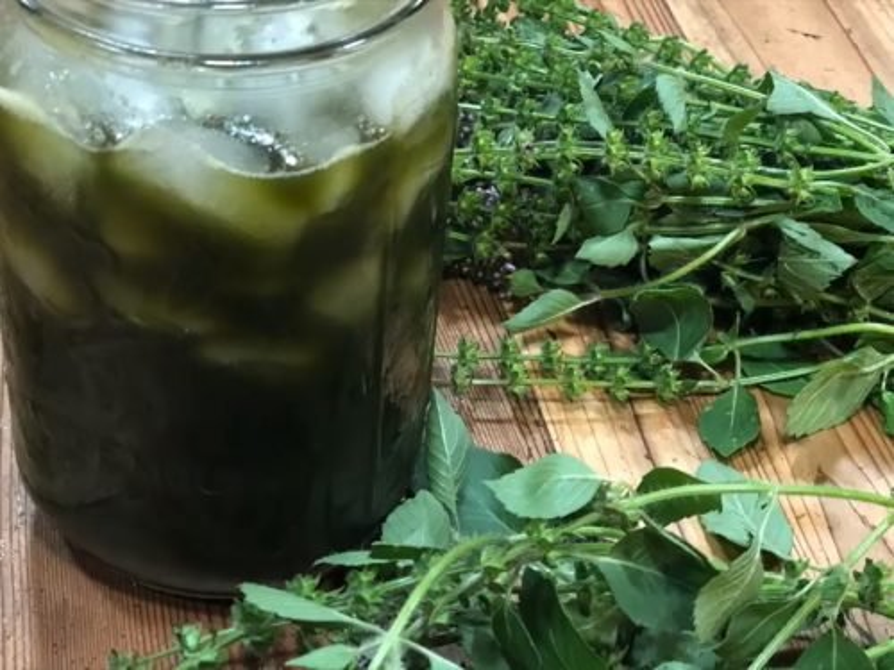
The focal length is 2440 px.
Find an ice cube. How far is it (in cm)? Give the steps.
Position in the image: (211, 186)
Endpoints: (120, 145), (303, 227)
Size in pixels = sqrt((303 - 120)^2 + (227 - 145)^2) = 201 px
True size ≈ 3.7 cm
Distance = focal length * true size / size in pixels = 2440 * 3.7 / 201 = 44.9 cm
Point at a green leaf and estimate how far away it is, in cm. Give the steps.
Position in the image: (446, 452)
Endpoints: (438, 392), (455, 520)
Size in pixels = sqrt((455 - 438)^2 + (520 - 392)^2) = 129 px
True size ≈ 2.7 cm
Distance = focal length * true size / size in pixels = 2440 * 2.7 / 129 = 51.1 cm
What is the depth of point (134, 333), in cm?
47.2
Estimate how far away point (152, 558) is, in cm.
50.3
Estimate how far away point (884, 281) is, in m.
0.58
